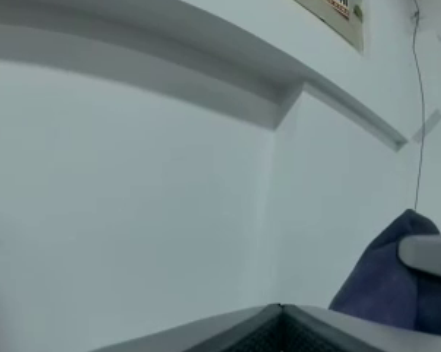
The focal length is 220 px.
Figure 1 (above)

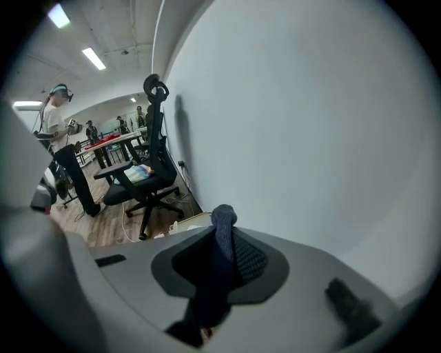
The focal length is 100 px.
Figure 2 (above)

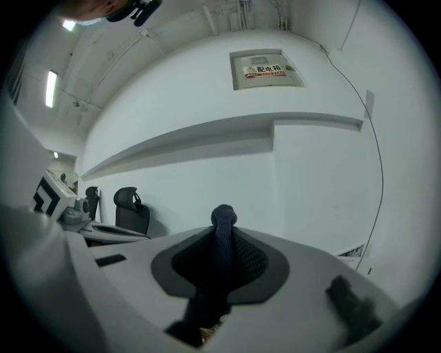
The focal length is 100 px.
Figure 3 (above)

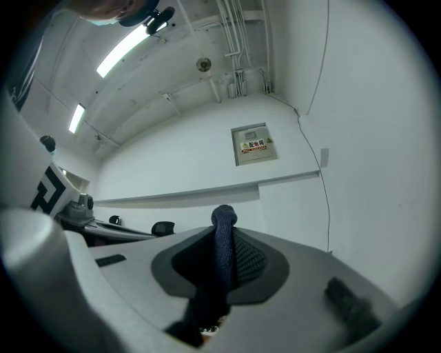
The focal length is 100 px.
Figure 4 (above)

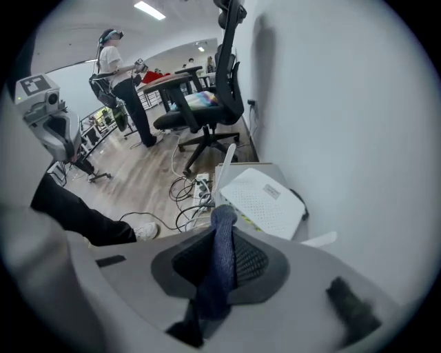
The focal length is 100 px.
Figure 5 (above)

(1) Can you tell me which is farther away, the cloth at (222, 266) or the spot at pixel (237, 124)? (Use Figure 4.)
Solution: the spot at pixel (237, 124)
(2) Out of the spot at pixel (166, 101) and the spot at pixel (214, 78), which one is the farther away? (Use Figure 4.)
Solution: the spot at pixel (166, 101)
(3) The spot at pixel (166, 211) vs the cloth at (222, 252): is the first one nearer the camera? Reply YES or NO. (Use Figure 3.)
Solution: NO
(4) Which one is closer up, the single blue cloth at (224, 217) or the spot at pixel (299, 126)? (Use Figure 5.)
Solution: the single blue cloth at (224, 217)
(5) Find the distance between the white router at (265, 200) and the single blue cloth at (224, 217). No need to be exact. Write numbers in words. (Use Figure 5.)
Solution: fourteen centimetres
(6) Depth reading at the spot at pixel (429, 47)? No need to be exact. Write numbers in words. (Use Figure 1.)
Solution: seventy-four centimetres
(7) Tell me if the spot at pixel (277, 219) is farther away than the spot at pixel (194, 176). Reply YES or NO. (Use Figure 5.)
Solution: NO
